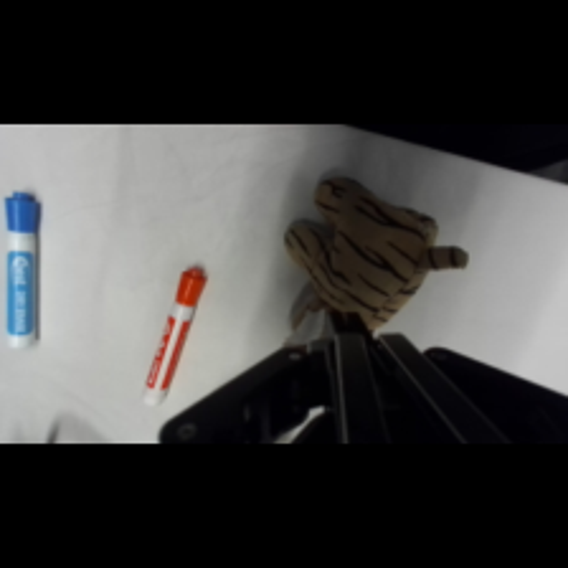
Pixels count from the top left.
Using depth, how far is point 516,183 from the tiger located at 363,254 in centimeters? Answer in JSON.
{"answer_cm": 13.8}

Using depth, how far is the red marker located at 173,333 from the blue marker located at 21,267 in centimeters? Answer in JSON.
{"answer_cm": 12.6}

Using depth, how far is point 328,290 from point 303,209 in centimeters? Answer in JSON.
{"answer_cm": 7.0}

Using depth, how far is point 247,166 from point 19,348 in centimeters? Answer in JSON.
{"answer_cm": 25.0}

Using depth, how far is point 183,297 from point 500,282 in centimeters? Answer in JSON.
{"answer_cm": 24.9}

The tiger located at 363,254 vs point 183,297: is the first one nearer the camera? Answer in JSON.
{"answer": true}

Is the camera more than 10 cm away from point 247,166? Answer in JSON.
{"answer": true}

